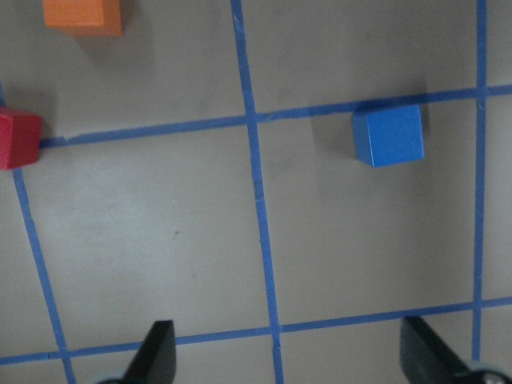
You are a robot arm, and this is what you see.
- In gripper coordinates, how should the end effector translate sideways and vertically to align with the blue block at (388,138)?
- 10.5 centimeters to the right, 8.9 centimeters up
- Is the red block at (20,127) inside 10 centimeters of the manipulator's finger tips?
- no
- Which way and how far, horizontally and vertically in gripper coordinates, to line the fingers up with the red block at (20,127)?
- 23.1 centimeters to the left, 9.9 centimeters up
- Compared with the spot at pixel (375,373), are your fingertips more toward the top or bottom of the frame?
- top
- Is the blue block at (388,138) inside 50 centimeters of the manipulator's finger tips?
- yes
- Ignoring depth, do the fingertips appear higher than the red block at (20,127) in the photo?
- no
